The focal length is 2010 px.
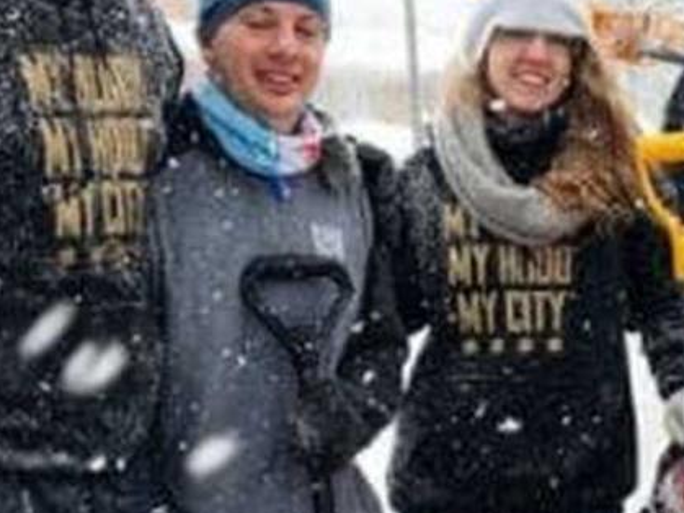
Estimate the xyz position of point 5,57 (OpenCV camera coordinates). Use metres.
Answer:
(-0.48, -0.29, 2.92)

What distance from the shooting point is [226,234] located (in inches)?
135

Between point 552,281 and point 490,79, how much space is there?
441mm

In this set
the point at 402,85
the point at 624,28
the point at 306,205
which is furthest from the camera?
the point at 402,85

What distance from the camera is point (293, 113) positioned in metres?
3.53

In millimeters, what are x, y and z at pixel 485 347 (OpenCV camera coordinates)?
(291, 184, 4060)

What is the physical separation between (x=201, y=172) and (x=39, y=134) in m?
0.56

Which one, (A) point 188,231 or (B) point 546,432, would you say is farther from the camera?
(B) point 546,432

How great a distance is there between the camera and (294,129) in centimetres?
355

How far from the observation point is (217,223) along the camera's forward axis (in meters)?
3.43

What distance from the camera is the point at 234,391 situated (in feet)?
11.2

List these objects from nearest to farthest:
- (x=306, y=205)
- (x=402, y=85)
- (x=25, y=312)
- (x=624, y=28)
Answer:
(x=25, y=312) → (x=306, y=205) → (x=624, y=28) → (x=402, y=85)

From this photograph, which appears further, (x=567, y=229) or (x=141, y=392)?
(x=567, y=229)

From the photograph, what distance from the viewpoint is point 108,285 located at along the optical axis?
3.06 m

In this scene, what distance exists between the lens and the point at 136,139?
3130mm

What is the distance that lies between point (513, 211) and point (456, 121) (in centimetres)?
25

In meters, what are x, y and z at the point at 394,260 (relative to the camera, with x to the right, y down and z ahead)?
(0.10, 0.01, 4.03)

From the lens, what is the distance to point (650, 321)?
417cm

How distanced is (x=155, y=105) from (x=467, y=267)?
1.02 metres

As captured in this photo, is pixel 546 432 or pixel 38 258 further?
pixel 546 432

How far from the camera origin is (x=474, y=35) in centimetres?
418

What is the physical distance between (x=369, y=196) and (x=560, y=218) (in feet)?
1.46

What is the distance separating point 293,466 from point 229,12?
0.80m
